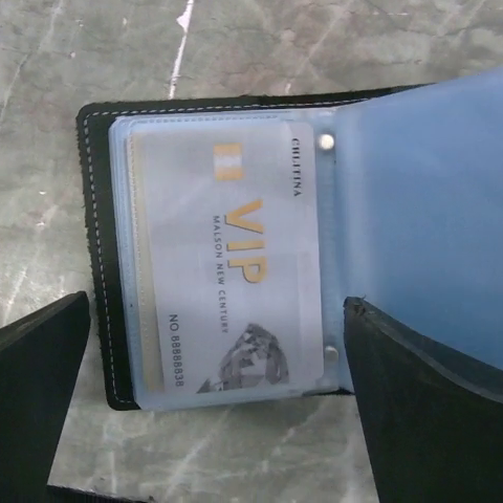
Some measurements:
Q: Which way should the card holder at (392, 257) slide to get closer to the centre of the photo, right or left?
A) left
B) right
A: A
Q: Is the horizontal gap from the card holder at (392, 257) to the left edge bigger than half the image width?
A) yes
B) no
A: A
